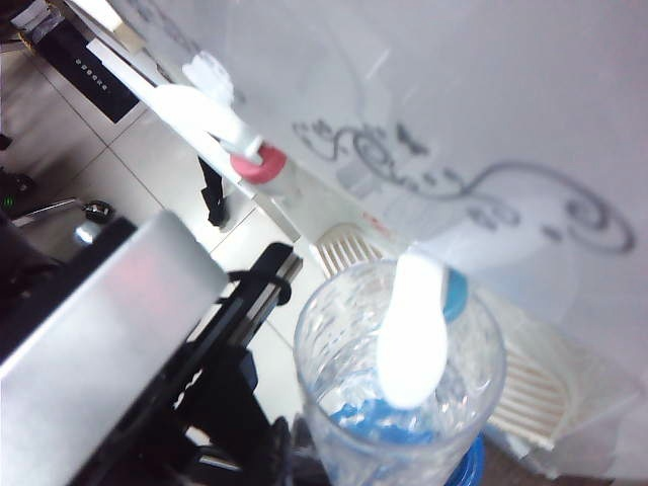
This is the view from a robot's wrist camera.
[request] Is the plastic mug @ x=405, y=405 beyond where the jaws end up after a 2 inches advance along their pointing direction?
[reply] No
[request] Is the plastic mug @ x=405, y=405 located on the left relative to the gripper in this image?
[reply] No
